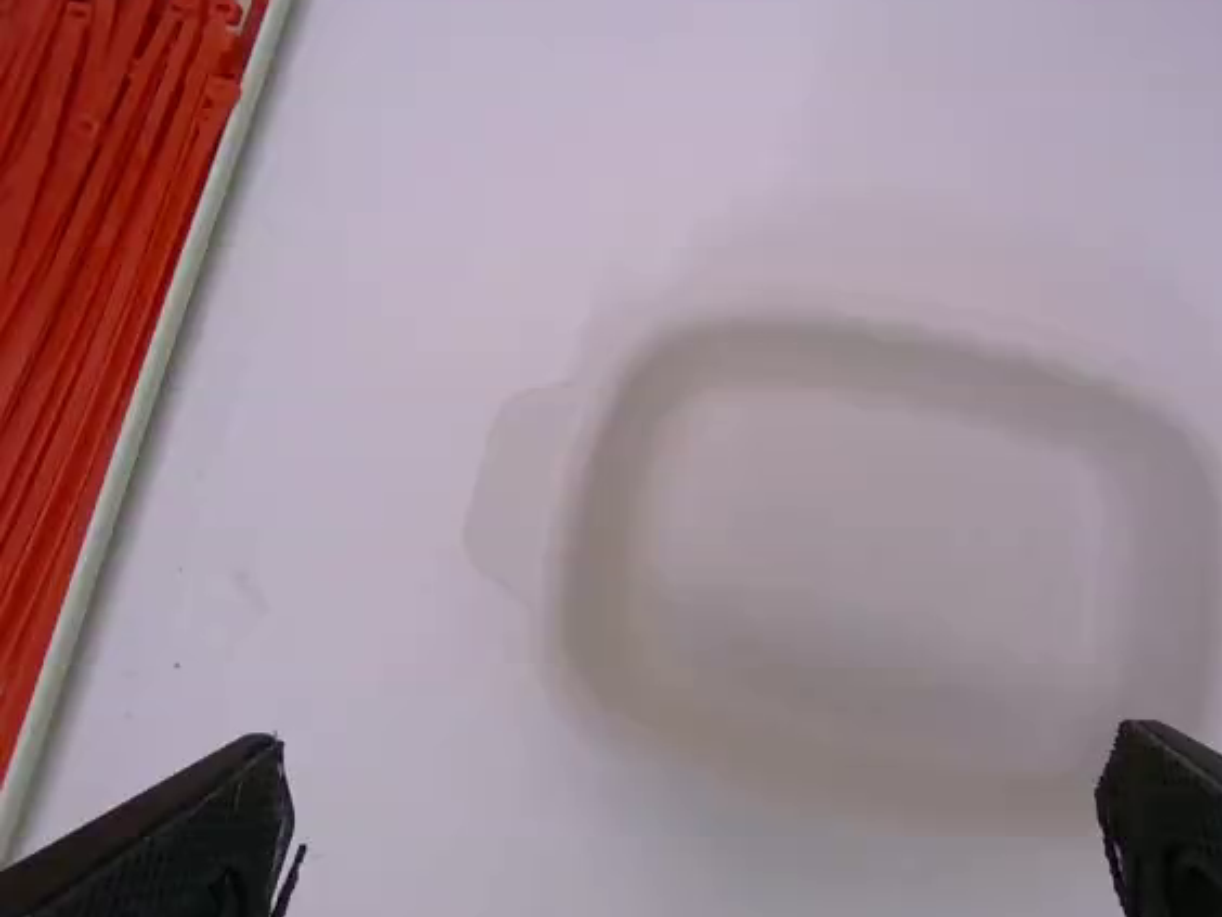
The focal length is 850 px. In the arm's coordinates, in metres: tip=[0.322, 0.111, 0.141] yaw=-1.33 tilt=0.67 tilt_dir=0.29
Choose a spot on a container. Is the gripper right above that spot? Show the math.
Container: at (889, 545)
Where the gripper would land: (725, 695)
Offset right in the picture ≈ 0.054 m
Offset up in the picture ≈ 0.047 m
Picture right, in the arm's axes = (cos(yaw), sin(yaw)) = (cos(-1.33), sin(-1.33)) = (0.238, -0.971)
Picture up, in the arm's axes = (-sin(yaw), cos(yaw)) = (0.971, 0.238)
Move = offset right × picture right + offset up × picture up = 0.054 × (0.238, -0.971) + 0.047 × (0.971, 0.238) = (0.058, -0.041) m
Goal = tip + move = (0.322, 0.111) + (0.058, -0.041) = (0.380, 0.070) m
Length of the move = √(0.058² + (-0.041)²) = 0.071 m
Lined up (within 0.02 m)? 0.071 ≥ 0.02, so no
